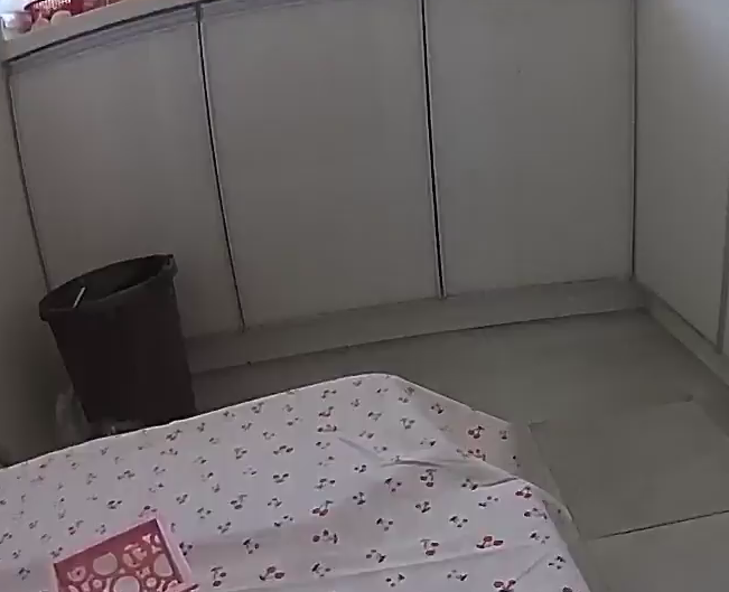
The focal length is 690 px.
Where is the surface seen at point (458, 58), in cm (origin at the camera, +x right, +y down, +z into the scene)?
(15.1, -44.7, 123.3)

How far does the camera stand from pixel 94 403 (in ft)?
3.702

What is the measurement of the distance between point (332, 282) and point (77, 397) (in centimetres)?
53.4

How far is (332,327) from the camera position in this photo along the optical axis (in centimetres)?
140.9

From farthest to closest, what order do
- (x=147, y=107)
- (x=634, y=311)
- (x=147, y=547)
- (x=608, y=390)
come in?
1. (x=634, y=311)
2. (x=147, y=107)
3. (x=608, y=390)
4. (x=147, y=547)

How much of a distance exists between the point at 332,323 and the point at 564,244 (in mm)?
495

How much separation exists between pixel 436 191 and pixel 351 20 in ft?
1.222

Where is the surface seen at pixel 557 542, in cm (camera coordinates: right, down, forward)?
(12.8, 16.5, 43.0)

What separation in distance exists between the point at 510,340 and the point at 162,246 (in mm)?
719

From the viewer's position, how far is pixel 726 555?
2.290ft

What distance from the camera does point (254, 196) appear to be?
130.4 cm

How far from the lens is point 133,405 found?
44.50 inches

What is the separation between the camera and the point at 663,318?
132.6cm

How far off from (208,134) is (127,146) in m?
0.162

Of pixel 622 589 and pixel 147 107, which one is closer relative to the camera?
pixel 622 589

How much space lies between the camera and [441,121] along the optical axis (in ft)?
4.172

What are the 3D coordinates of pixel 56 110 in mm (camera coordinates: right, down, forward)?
(-611, -385, 1227)

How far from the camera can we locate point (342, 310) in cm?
139.7

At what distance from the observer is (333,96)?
125.1 centimetres

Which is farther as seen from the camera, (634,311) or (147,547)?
(634,311)

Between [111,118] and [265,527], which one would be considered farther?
[111,118]

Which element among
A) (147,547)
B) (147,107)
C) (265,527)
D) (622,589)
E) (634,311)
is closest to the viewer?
(147,547)

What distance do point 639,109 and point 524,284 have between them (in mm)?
430
